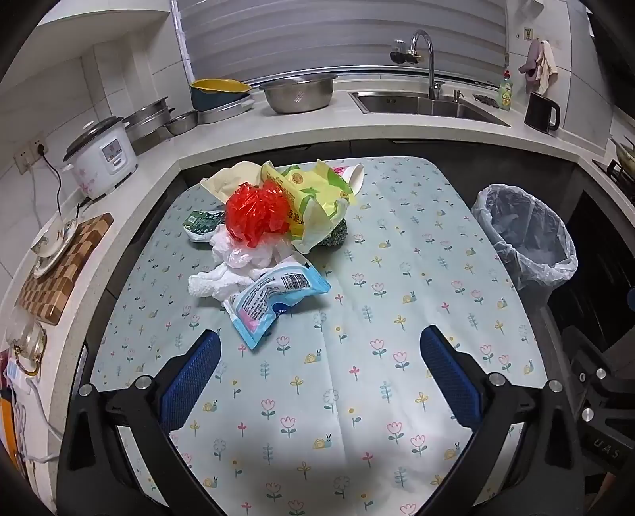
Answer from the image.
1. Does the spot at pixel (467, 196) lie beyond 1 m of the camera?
no
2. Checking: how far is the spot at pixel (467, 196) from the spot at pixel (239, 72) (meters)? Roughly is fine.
roughly 1.13 m
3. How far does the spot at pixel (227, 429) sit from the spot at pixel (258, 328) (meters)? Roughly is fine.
roughly 0.13 m
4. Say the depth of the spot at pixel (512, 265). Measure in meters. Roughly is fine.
roughly 0.31 m
